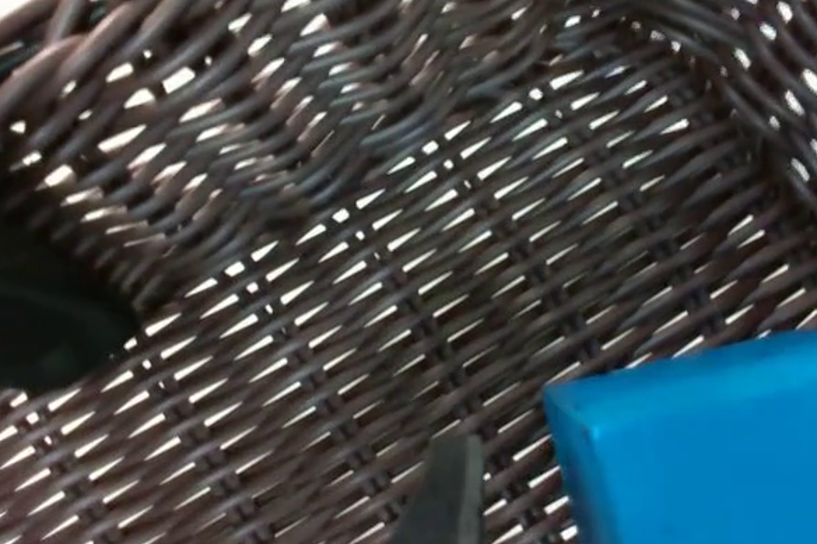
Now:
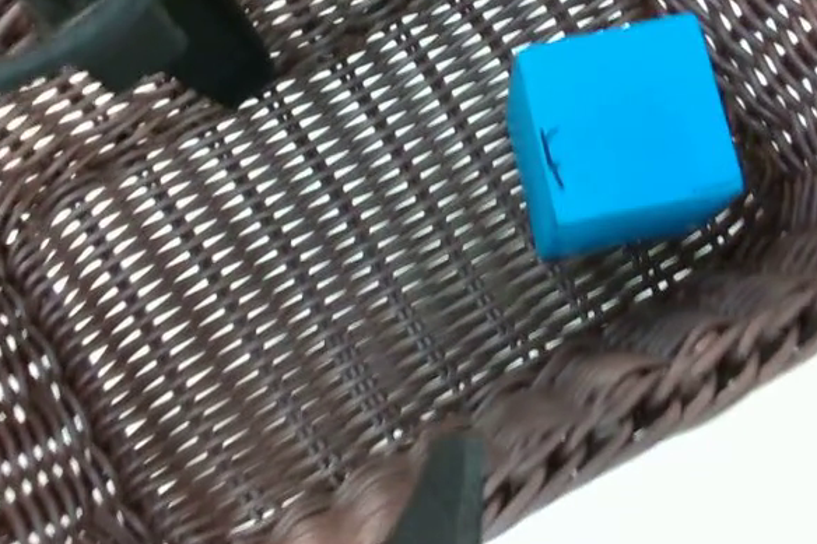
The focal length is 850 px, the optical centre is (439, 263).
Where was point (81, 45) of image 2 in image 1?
moved
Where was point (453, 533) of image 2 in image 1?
on the gripper
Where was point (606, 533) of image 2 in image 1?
out of view
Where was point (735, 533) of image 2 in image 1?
out of view
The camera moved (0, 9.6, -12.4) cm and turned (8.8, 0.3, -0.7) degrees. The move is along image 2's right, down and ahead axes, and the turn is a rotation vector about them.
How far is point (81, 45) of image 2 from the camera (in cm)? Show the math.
Match in image 1: it moved, so can't triangulate
Estimated depth ≈ 18.4 cm
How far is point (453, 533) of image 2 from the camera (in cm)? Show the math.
Match in image 1: it moves with the camera, so can't triangulate
Estimated depth ≈ 8.6 cm
